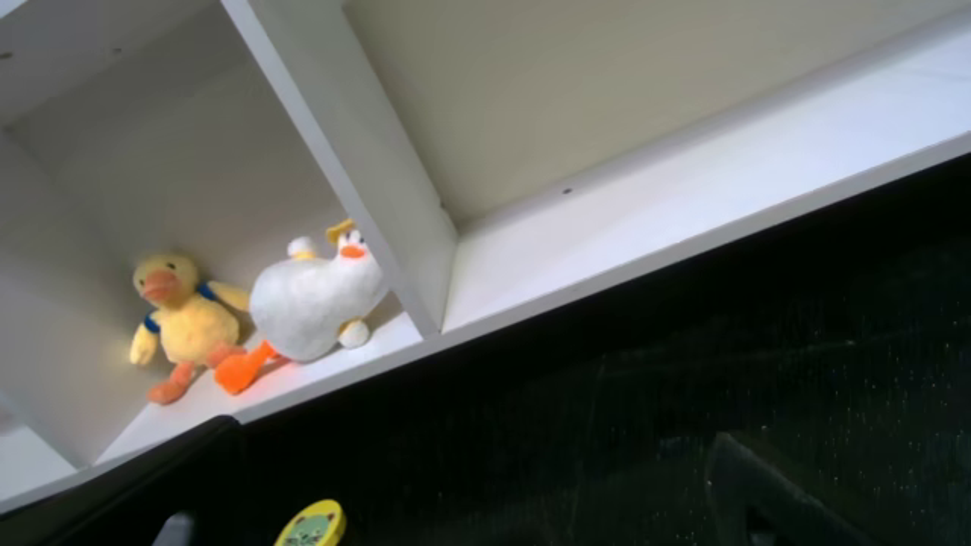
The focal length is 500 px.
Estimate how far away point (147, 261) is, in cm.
44.2
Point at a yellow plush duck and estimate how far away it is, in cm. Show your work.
Position in the image: (193, 325)
Edges: (185, 390), (192, 263)
Span in pixels = √((192 - 185)² + (390 - 263)²) = 127 px
Real span ≈ 11.6 cm
Depth = focal length × real span / span in pixels = 500 × 11.6 / 127 = 45.7 cm
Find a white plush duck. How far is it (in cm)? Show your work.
Position in the image: (314, 296)
Edges: (274, 264), (311, 360)
Span in pixels = √((311 - 274)² + (360 - 264)²) = 103 px
Real span ≈ 7.5 cm
Depth = focal length × real span / span in pixels = 500 × 7.5 / 103 = 36.4 cm
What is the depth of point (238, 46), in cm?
39.7
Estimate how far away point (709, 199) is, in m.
0.32
